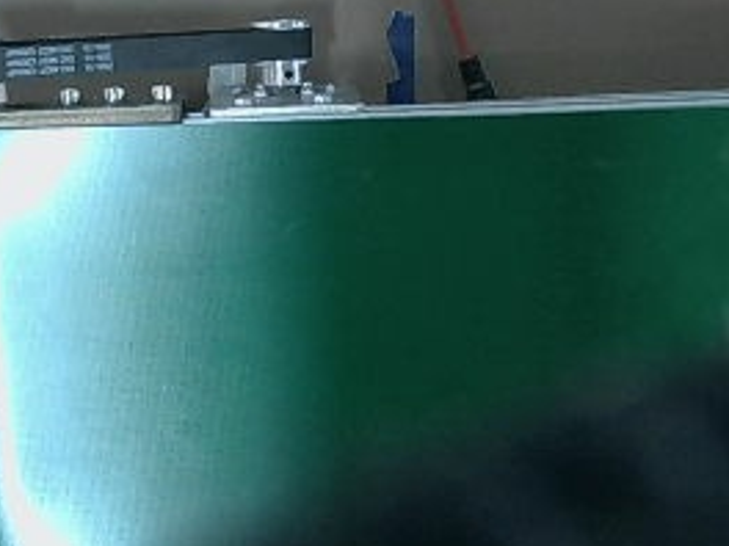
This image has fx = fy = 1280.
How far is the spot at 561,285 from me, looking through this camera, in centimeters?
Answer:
40.6 centimeters.
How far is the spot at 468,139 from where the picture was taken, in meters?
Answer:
Its depth is about 0.391 meters.
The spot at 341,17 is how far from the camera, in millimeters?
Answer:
449 millimeters from the camera.
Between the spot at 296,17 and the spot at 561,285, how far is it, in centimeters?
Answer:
The distance is about 13.3 centimeters.
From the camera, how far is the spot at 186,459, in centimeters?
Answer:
Around 41.3 centimeters.
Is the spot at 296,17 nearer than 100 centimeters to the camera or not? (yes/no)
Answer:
Yes.
